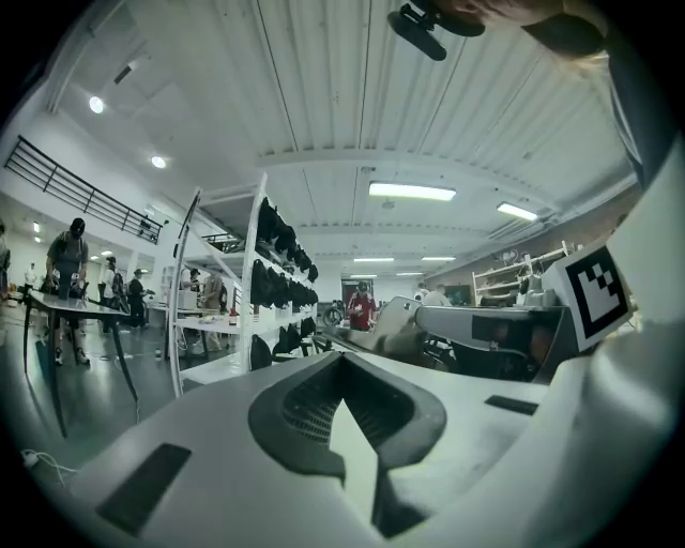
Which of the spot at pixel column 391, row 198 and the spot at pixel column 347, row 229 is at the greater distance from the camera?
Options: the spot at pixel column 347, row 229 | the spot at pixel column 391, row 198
the spot at pixel column 347, row 229
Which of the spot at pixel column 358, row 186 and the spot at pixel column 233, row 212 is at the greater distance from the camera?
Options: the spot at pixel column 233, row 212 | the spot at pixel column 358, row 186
the spot at pixel column 358, row 186
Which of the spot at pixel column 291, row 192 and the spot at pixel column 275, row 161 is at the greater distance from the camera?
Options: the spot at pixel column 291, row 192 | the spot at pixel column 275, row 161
the spot at pixel column 291, row 192
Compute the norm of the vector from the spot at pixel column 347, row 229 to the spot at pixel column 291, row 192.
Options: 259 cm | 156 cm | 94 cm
156 cm
